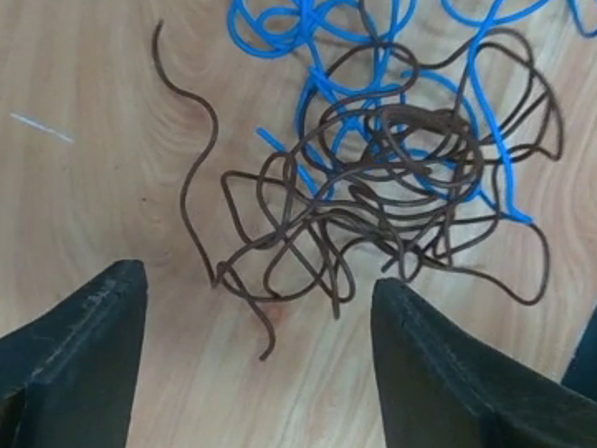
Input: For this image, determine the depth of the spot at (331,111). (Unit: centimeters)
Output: about 24.1 cm
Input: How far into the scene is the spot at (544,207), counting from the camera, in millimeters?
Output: about 261 mm
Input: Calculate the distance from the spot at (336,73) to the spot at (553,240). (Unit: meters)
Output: about 0.101 m
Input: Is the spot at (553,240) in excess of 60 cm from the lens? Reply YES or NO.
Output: NO
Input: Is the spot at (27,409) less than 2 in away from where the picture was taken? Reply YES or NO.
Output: NO
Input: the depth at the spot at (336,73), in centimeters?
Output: about 24.3 cm
